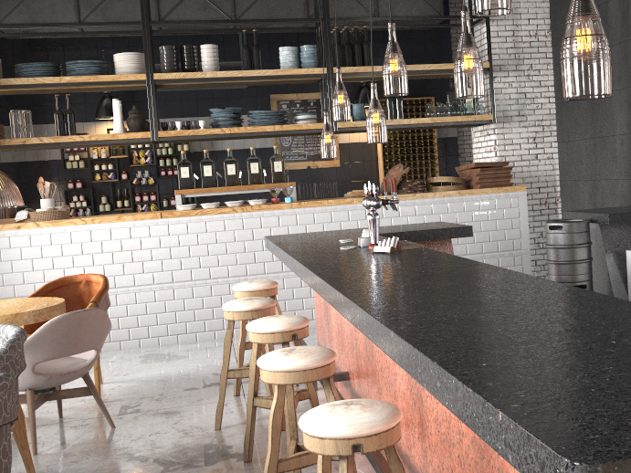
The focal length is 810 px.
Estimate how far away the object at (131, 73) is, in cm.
864.6
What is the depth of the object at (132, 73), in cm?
864.6
